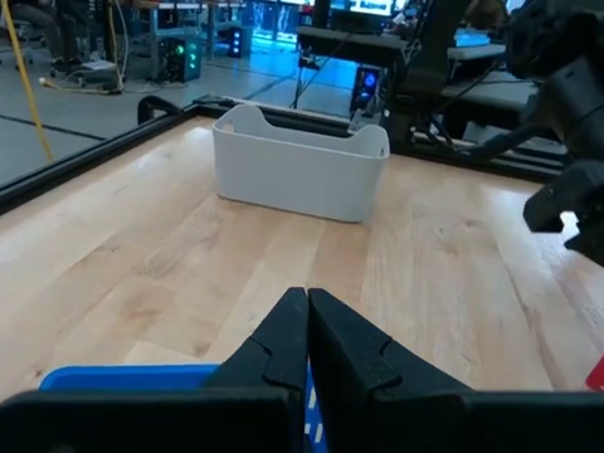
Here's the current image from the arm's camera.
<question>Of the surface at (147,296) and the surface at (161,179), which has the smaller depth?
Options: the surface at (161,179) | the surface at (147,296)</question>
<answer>the surface at (147,296)</answer>
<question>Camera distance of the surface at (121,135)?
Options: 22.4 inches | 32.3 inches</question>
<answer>22.4 inches</answer>
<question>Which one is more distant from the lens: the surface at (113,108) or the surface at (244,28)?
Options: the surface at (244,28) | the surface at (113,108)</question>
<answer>the surface at (244,28)</answer>
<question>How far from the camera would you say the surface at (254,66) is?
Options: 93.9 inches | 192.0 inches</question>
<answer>192.0 inches</answer>
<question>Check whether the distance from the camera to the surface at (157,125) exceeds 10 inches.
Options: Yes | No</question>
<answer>Yes</answer>
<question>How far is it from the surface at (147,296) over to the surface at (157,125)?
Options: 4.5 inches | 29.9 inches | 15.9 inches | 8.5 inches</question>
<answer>15.9 inches</answer>
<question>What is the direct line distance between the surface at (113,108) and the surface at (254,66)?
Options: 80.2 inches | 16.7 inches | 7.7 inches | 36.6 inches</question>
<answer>80.2 inches</answer>
